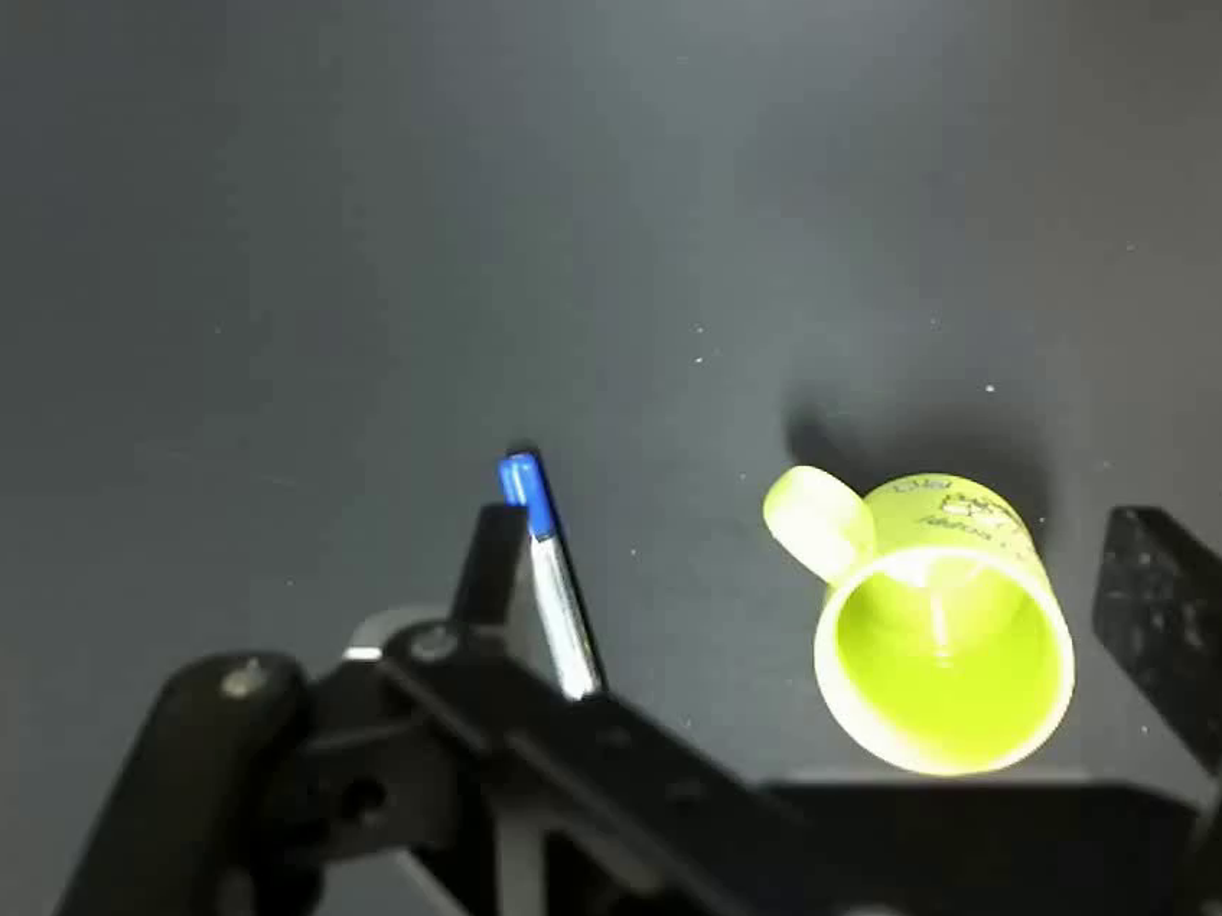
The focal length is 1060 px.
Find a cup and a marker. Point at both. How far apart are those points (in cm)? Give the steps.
Cup: pixel (942, 646), depth ≈ 44.9 cm
Marker: pixel (520, 469), depth ≈ 48.5 cm
Offset in the image plane ≈ 19.7 cm
Depth offset = 48.5 − 44.9 = 3.6 cm
Distance = √(offset in the image plane² + depth offset²) = √(19.7² + 3.6²) = 20.0 cm
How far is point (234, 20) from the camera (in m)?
0.475
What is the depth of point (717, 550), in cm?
48.0
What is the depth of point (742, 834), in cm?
8.0
